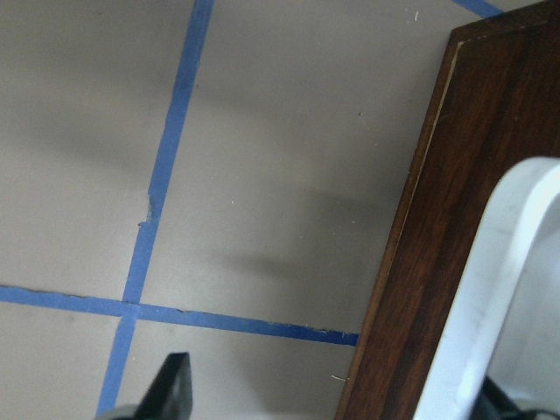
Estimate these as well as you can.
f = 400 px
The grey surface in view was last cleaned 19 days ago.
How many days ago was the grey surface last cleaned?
The grey surface was last cleaned 19 days ago.

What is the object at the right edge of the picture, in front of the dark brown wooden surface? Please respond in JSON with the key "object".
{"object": "a white, smooth, curved-rimmed object, possibly a container or tray"}

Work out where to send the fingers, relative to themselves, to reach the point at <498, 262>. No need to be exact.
6 cm right; 4 cm up; 2 cm back.

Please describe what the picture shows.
The picture shows a grey surface marked with crossing lines of blue tape, alongside a dark brown wooden item and a white curved-rimmed object, with dark, blurred gripper parts at the bottom edge.

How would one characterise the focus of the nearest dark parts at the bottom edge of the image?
Blurred and out of focus.

